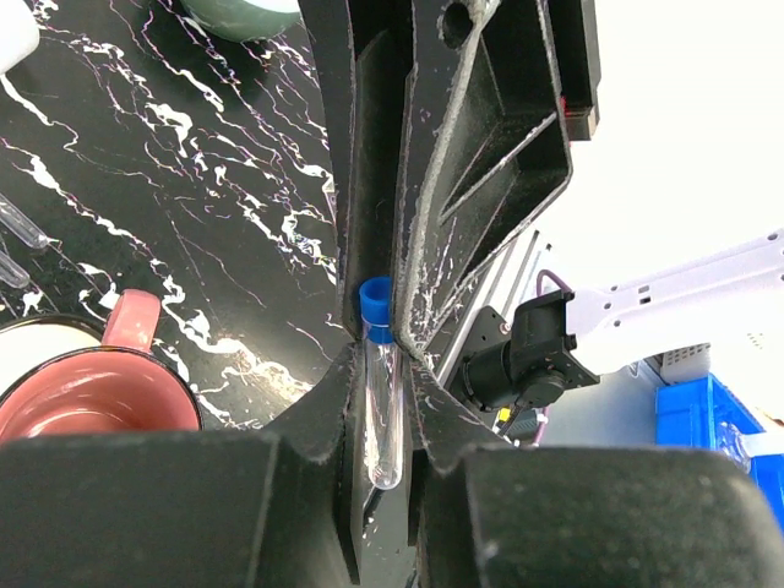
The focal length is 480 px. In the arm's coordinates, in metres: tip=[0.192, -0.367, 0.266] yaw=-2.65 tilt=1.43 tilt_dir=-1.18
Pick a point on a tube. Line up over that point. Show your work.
Tube: at (385, 407)
Where the gripper would land: (387, 360)
Offset right in the image ≈ -0.004 m
Offset up in the image ≈ -0.016 m
Image right, in the arm's axes = (cos(yaw), sin(yaw)) = (cos(-2.65), sin(-2.65)) = (-0.882, -0.472)
Image up, in the arm's axes = (-sin(yaw), cos(yaw)) = (0.472, -0.882)
Move = offset right × image right + offset up × image up = -0.004 × (-0.882, -0.472) + (-0.016) × (0.472, -0.882) = (-0.004, 0.016) m
New position = tip + move = (0.192, -0.367) + (-0.004, 0.016) = (0.188, -0.351) m
Distance to move = √((-0.004)² + 0.016²) = 0.016 m
Lined up before moving (within 0.02 m)? 0.016 < 0.02, so yes
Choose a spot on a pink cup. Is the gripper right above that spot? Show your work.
Pink cup: at (107, 388)
Where the gripper would land: (387, 360)
Offset right in the image ≈ -0.064 m
Offset up in the image ≈ 0.021 m (measured parallel to the ground, though from here the point appears below the landing spot)
Image right, in the arm's axes = (cos(yaw), sin(yaw)) = (cos(-2.65), sin(-2.65)) = (-0.882, -0.472)
Image up, in the arm's axes = (-sin(yaw), cos(yaw)) = (0.472, -0.882)
Move = offset right × image right + offset up × image up = -0.064 × (-0.882, -0.472) + 0.021 × (0.472, -0.882) = (0.066, 0.012) m
New position = tip + move = (0.192, -0.367) + (0.066, 0.012) = (0.258, -0.355) m
Distance to move = √(0.066² + 0.012²) = 0.067 m
Lined up (within 0.02 m)? 0.067 ≥ 0.02, so no
